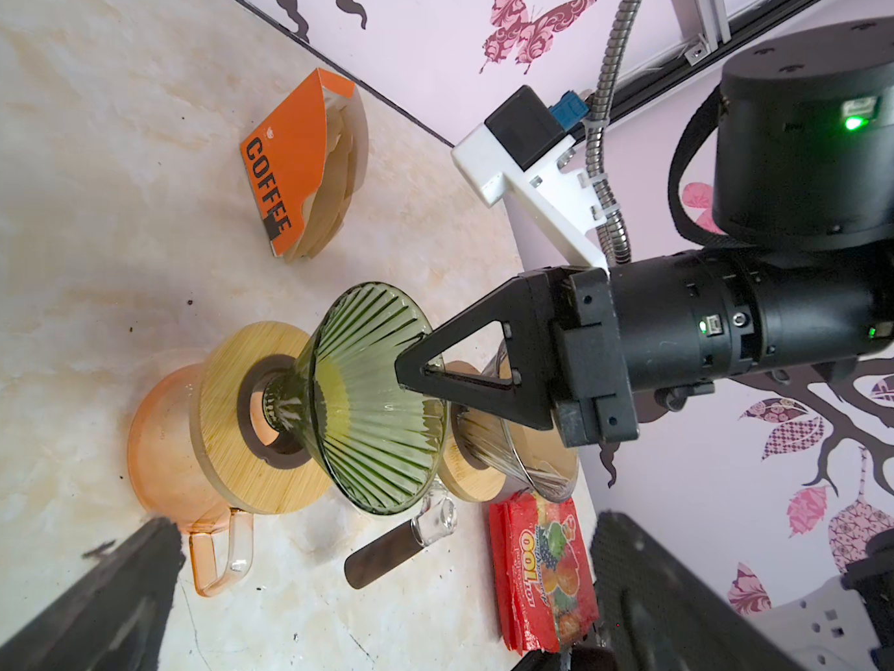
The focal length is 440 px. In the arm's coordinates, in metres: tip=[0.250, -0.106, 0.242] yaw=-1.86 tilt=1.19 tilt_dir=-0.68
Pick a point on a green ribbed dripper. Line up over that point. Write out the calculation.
Green ribbed dripper: pixel (370, 429)
Spot straight below the gripper: (81, 578)
Gap right in the image ≈ 0.081 m
Gap up in the image ≈ 0.061 m
Image right, in the arm's axes = (cos(yaw), sin(yaw)) = (cos(-1.86), sin(-1.86)) = (-0.285, -0.958)
Image up, in the arm's axes = (-sin(yaw), cos(yaw)) = (0.958, -0.285)
Move = gap right · image right + gap up · image up = 0.081 · (-0.285, -0.958) + 0.061 · (0.958, -0.285) = (0.035, -0.095) m
Target = tip + move = (0.250, -0.106) + (0.035, -0.095) = (0.285, -0.201) m
Length of the move = √(0.035² + (-0.095)²) = 0.101 m
Lined up before moving (within 0.02 m)? 0.101 ≥ 0.02, so no
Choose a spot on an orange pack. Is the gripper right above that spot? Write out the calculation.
Orange pack: pixel (305, 150)
Spot straight below the gripper: (81, 578)
Gap right in the image ≈ 0.054 m
Gap up in the image ≈ 0.291 m
Image right, in the arm's axes = (cos(yaw), sin(yaw)) = (cos(-1.86), sin(-1.86)) = (-0.285, -0.958)
Image up, in the arm's axes = (-sin(yaw), cos(yaw)) = (0.958, -0.285)
Move = gap right · image right + gap up · image up = 0.054 · (-0.285, -0.958) + 0.291 · (0.958, -0.285) = (0.263, -0.135) m
Target = tip + move = (0.250, -0.106) + (0.263, -0.135) = (0.513, -0.241) m
Length of the move = √(0.263² + (-0.135)²) = 0.296 m
Lined up (within 0.02 m)? 0.296 ≥ 0.02, so no
